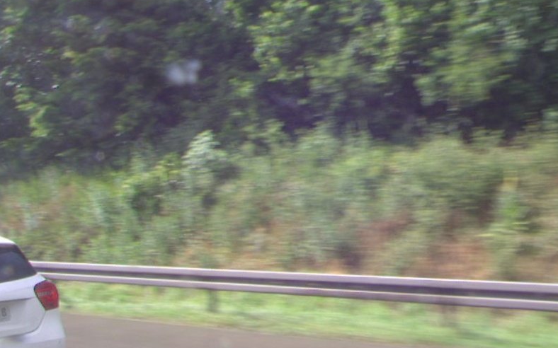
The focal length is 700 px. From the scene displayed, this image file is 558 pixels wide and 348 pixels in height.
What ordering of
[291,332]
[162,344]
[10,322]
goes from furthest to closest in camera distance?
1. [291,332]
2. [162,344]
3. [10,322]

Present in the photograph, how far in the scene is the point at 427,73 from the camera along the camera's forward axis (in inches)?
738

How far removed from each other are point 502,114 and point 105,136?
12532mm

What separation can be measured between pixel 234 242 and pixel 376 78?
5.61m

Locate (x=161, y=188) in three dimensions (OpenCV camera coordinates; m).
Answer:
(-2.95, 0.38, 18.19)

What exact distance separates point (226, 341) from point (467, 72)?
8.66 m

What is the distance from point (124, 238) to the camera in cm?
1725

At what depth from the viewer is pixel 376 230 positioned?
13.1 meters

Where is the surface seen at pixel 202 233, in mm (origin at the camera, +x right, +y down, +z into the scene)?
(-1693, 1301, 15954)

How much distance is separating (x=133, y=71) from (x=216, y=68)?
2.44 m

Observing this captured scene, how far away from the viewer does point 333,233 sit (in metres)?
13.1

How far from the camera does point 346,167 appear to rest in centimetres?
1513

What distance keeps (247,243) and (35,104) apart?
10475 mm

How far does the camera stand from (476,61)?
14.2m

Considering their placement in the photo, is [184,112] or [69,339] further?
[184,112]

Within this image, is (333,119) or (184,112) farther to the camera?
(184,112)

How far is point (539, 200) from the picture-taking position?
12009 mm

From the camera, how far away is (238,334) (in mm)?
9154

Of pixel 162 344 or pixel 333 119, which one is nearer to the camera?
pixel 162 344

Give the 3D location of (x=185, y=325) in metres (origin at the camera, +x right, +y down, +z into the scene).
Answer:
(-1.34, 2.11, 10.16)

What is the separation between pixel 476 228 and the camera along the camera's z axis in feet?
40.3

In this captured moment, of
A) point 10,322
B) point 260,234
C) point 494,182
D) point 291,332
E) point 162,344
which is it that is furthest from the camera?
point 260,234

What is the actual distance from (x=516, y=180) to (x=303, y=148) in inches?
257
